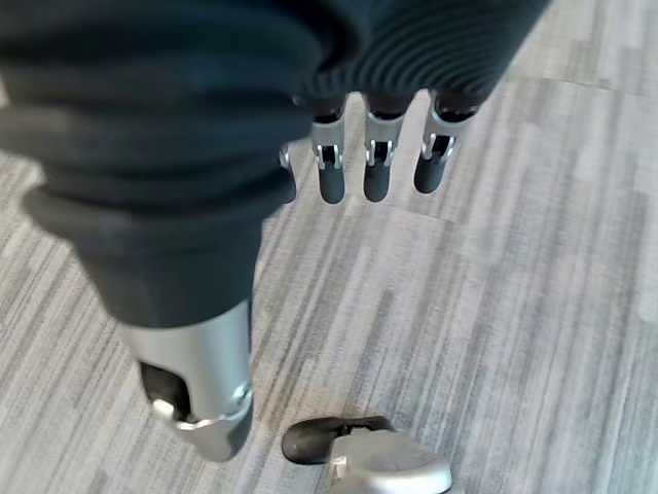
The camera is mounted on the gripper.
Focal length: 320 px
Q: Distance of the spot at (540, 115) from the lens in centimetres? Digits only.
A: 64.1
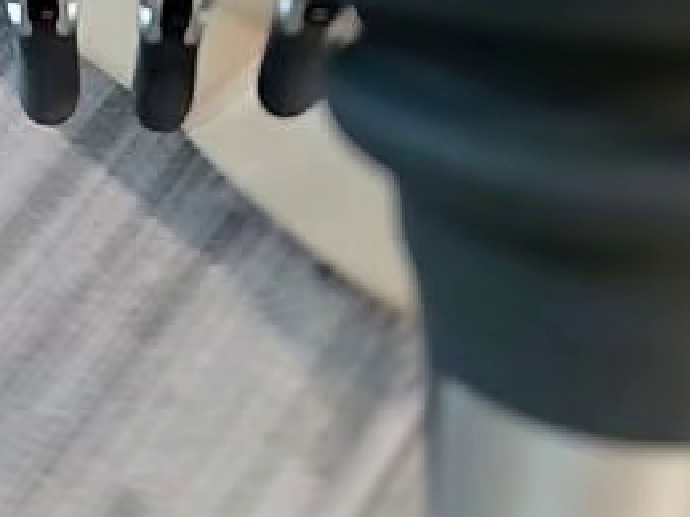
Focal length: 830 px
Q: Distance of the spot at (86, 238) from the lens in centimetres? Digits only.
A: 58.5
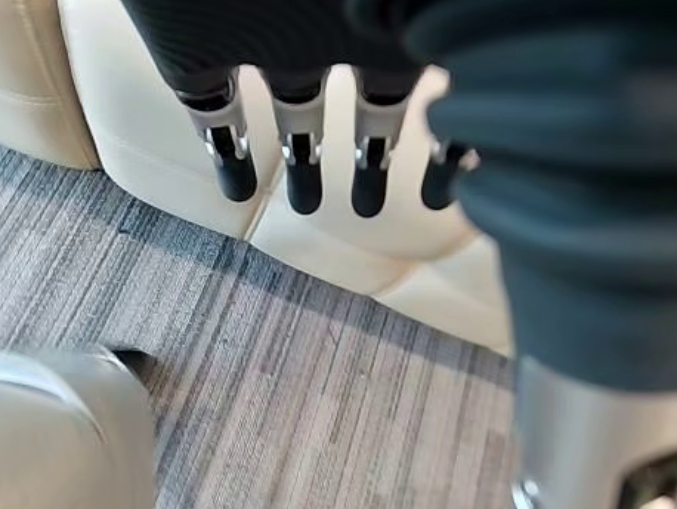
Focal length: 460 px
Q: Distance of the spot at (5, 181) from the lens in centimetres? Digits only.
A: 63.7
